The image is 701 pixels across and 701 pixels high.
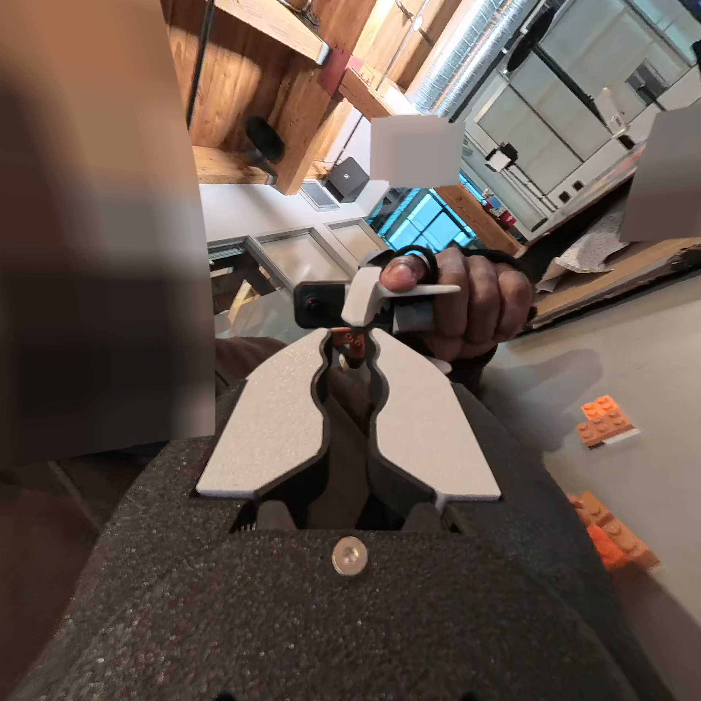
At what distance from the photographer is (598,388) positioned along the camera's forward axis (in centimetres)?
20.2

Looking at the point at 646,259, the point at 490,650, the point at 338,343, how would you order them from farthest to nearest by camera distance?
the point at 646,259 → the point at 338,343 → the point at 490,650

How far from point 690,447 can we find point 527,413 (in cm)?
10.9

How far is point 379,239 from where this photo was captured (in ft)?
14.432

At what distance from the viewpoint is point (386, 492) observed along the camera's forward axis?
2.90 inches

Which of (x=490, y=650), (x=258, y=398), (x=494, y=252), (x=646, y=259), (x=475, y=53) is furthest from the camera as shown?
(x=475, y=53)

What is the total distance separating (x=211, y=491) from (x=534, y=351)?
0.344 m

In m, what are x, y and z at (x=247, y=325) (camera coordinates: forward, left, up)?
(2.881, 1.007, 0.249)

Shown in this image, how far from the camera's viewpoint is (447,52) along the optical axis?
3.491m

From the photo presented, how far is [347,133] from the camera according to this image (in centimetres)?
411.4

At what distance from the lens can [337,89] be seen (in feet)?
8.917

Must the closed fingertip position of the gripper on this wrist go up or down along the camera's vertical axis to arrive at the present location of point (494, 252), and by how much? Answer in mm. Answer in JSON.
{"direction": "up", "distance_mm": 65}

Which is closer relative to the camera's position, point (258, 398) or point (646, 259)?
point (258, 398)

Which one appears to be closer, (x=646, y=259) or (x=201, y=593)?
(x=201, y=593)

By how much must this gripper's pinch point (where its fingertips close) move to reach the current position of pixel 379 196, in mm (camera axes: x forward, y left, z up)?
(4216, -425, 2268)

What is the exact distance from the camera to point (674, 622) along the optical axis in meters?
0.092

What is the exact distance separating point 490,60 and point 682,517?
19.117 feet

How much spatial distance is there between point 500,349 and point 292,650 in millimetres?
421

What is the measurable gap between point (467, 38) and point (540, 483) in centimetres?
516.4

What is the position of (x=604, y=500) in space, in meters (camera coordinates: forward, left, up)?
(0.138, -0.119, -0.070)

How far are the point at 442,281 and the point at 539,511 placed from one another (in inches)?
6.08

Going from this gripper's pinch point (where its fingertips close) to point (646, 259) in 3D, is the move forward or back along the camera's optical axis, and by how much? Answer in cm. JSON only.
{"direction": "forward", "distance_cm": 15.6}

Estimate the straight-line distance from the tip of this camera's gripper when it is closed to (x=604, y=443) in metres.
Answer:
0.154

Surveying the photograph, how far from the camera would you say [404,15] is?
10.950 feet

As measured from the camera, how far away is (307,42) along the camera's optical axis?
2.376m

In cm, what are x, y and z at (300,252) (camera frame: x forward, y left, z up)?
(328.9, 55.7, 109.6)

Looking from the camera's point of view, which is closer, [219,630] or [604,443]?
[219,630]
